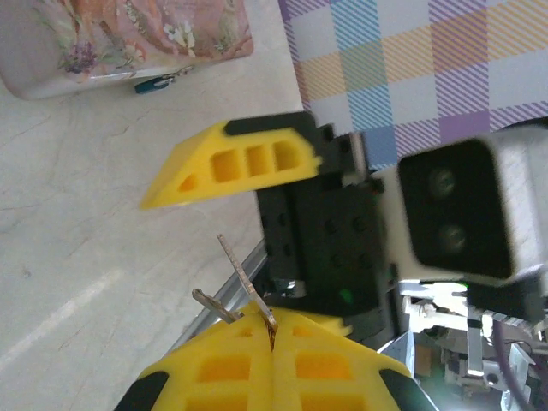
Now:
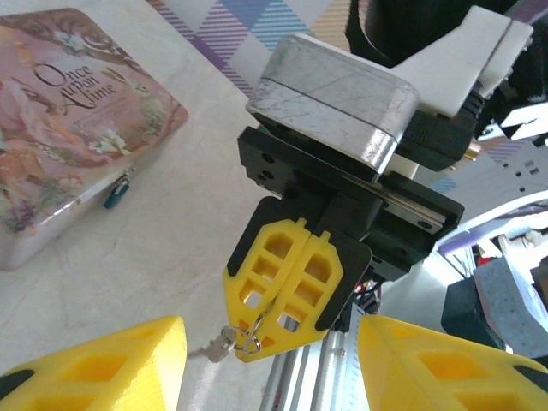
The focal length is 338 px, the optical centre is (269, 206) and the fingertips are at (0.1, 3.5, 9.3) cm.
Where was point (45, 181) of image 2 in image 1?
[115, 36]
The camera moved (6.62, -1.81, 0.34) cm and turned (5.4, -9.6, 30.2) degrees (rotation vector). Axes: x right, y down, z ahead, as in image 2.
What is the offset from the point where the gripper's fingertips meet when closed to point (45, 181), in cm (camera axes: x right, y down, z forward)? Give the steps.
In image 1: (115, 36)
Lens distortion: small
With the camera's turn undone = (115, 36) rotated by (-5.4, 9.6, -30.2) degrees = (131, 159)
Shift in x = 131 − 45 = 86 px
Pixels from centre = 131 − 269 = -138 px
Depth = (focal length × move right − pixels from centre × move ahead) / shift = (338 × 6.62 − (-138) × 0.34) / 86 = (2237.56 − (-46.92)) / 86 = 2284.48 / 86 = 26.6 cm
Right of the camera ≈ -17.8 cm
Down from the camera ≈ -2.0 cm
Offset = (right, down, depth) − fingertips = (-17.8, -2.0, 26.6) − (0.1, 3.5, 9.3) = (-17.9, -5.5, 17.3) cm
Between the fingers? no
